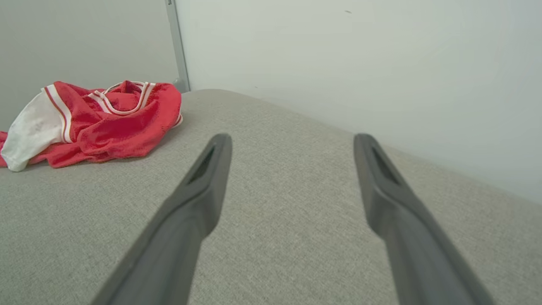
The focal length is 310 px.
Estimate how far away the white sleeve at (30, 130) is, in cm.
40.2
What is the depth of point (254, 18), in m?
0.755
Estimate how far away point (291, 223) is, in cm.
31.5
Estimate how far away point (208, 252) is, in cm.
28.6
